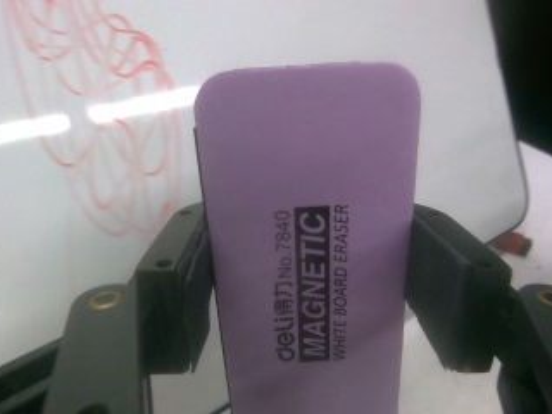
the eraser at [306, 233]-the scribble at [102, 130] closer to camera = eraser
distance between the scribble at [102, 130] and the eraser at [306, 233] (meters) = 0.117
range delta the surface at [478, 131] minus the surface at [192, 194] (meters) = 0.122
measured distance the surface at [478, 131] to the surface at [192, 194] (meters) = 0.241
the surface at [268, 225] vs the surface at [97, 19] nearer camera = surface at [268, 225]
